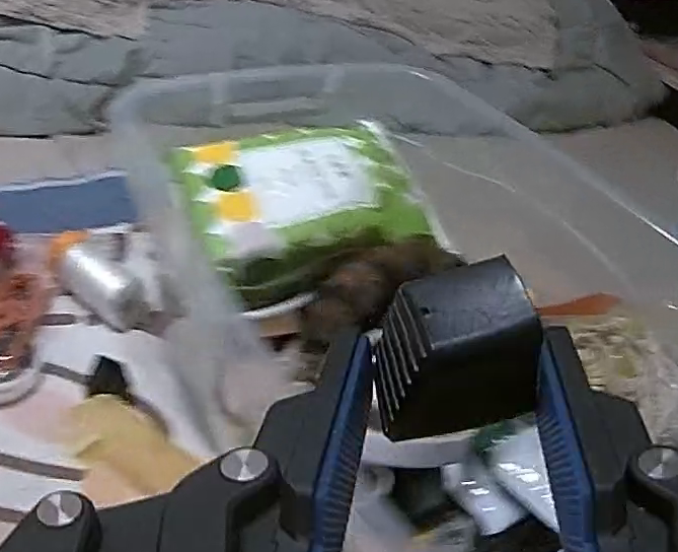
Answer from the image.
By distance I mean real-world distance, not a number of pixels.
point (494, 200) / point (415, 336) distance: 34.7 centimeters.
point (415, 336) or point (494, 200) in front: Point (415, 336).
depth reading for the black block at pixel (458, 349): 10.6 centimeters.
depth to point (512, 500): 26.5 centimeters.
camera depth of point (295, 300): 37.2 centimeters.
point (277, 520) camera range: 8.0 centimeters.
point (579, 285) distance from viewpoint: 38.5 centimeters.
